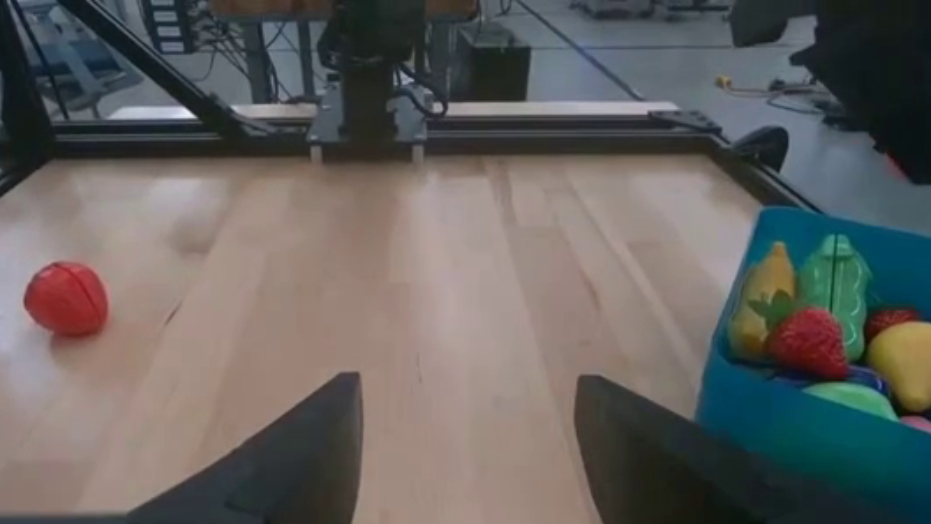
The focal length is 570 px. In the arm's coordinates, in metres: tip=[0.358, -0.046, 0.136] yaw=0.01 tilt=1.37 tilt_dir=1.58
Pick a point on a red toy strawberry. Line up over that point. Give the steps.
Red toy strawberry: pixel (804, 346)
Going straight down, the gripper lands: below the picture
Error right in the picture: about 0.190 m
Error up in the picture: about 0.148 m
Picture right, in the arm's axes = (cos(yaw), sin(yaw)) = (cos(0.01), sin(0.01)) = (1.000, 0.010)
Picture up, in the arm's axes = (-sin(yaw), cos(yaw)) = (-0.010, 1.000)
Move = error right * picture right + error up * picture up = 0.190 * (1.000, 0.010) + 0.148 * (-0.010, 1.000) = (0.189, 0.150) m
Goal = tip + move = (0.358, -0.046) + (0.189, 0.150) = (0.547, 0.104) m
Length of the move = sqrt(0.189^2 + 0.150^2) = 0.241 m
Lined up before the move (within 0.02 m)? 0.241 >= 0.02, so no
